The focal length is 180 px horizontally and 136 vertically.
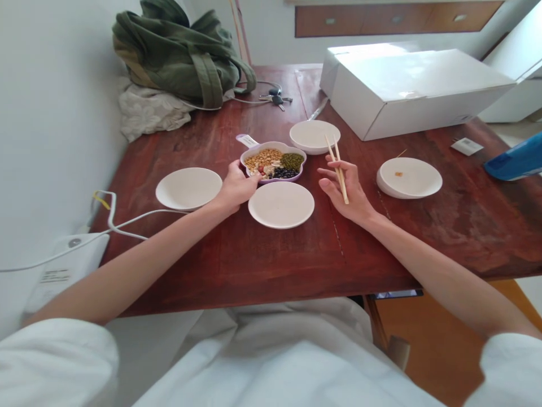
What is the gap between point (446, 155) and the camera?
402mm

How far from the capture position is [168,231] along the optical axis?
0.908 ft

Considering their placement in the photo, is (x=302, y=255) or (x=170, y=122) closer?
(x=302, y=255)

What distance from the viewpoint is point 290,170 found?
397 mm

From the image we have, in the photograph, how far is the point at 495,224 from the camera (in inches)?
12.39

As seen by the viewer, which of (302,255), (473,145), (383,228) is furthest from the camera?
(473,145)

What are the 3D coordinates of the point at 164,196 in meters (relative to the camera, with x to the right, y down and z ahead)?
(-0.194, -0.018, 0.355)

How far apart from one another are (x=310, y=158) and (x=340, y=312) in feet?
1.553

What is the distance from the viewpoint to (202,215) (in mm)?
280

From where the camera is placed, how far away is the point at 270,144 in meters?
0.439

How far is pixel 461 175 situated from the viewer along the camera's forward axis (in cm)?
36.9

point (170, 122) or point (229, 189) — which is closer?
point (229, 189)

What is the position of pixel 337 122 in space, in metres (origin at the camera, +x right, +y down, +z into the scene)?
(0.195, -0.315, 0.497)

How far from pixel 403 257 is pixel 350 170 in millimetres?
213

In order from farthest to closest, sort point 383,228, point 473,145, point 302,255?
point 473,145
point 302,255
point 383,228

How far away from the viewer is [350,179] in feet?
0.959

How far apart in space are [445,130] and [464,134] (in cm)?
5.3

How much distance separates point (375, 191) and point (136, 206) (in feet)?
1.707

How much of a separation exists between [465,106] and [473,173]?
22.3 centimetres

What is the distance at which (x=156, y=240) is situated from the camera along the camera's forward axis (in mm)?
276

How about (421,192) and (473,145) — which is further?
(473,145)

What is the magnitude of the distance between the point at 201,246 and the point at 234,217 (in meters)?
0.093

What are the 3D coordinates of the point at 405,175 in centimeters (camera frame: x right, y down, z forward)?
(26.3, -7.3, 31.8)
